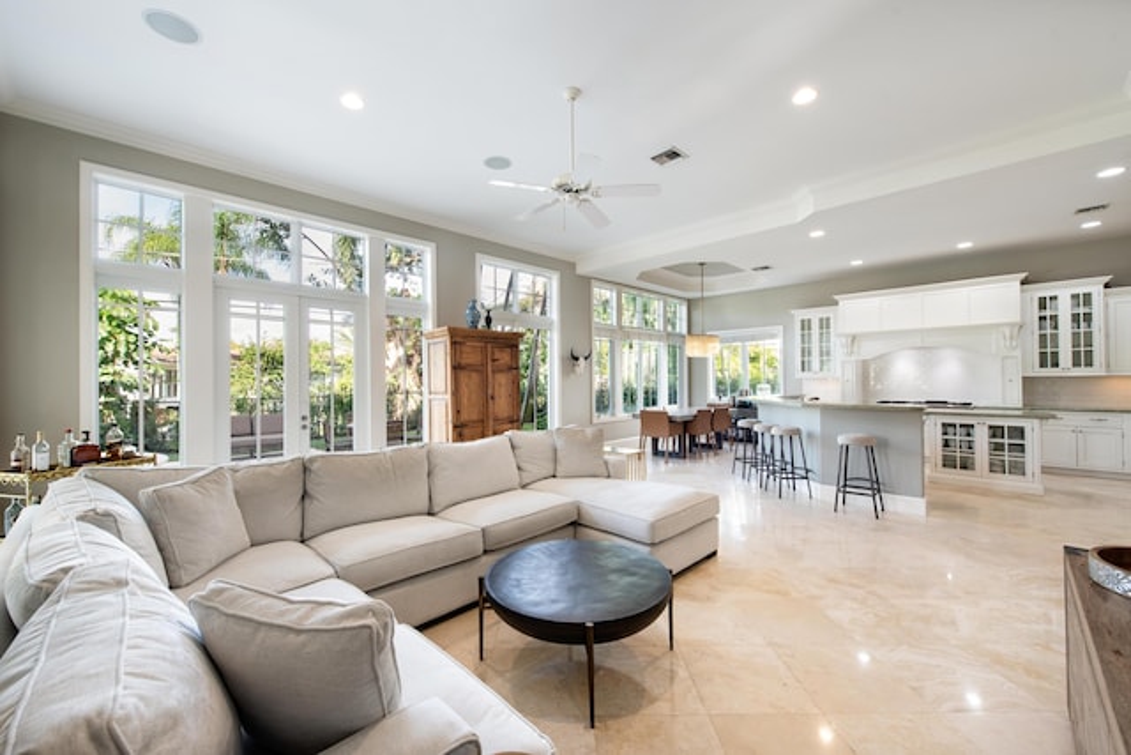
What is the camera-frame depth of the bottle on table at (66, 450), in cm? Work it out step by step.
Edge pixels: (70, 428), (60, 467)
True span across the view ≈ 26.9 cm
Apparent span = sqrt((70 - 60)^2 + (467 - 428)^2) = 40 px
Focal length ≈ 470 px
Distance from the camera = focal length * true span / apparent span = 470 * 26.9 / 40 = 316.1 cm
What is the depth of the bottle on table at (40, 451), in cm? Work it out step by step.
Edge pixels: (41, 431), (40, 471)
True span across the view ≈ 26.0 cm
Apparent span = sqrt((41 - 40)^2 + (471 - 431)^2) = 40 px
Distance from the camera = focal length * true span / apparent span = 470 * 26.0 / 40 = 305.5 cm
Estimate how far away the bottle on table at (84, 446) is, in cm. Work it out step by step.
Edge pixels: (85, 430), (85, 465)
True span across the view ≈ 23.3 cm
Apparent span = 465 - 430 = 35 px
Distance from the camera = focal length * true span / apparent span = 470 * 23.3 / 35 = 312.9 cm
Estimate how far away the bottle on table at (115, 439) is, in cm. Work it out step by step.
Edge pixels: (114, 422), (114, 460)
True span across the view ≈ 27.2 cm
Apparent span = 460 - 422 = 38 px
Distance from the camera = focal length * true span / apparent span = 470 * 27.2 / 38 = 336.4 cm
